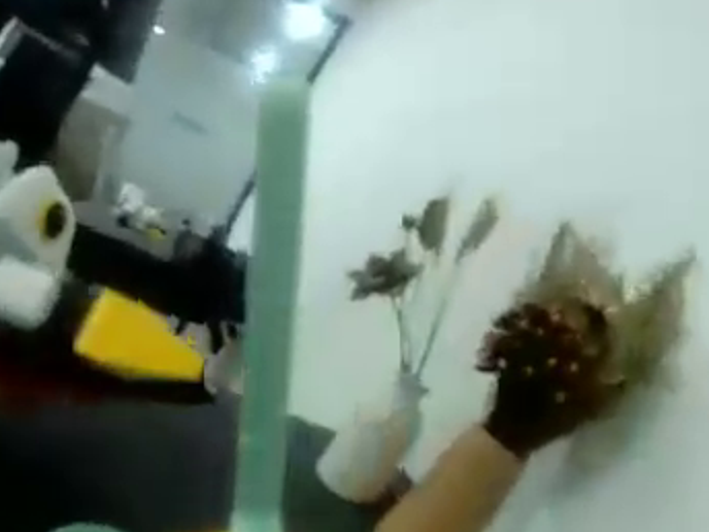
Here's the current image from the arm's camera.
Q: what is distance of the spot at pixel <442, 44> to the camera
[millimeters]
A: ~1128 millimeters
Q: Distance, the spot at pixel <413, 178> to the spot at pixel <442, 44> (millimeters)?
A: ~508 millimeters
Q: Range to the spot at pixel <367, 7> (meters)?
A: ~2.152 meters
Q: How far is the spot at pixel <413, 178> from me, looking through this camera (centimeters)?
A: ~94.2 centimeters
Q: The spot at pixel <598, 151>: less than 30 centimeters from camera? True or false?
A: false
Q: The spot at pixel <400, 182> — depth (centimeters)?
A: ~97.8 centimeters
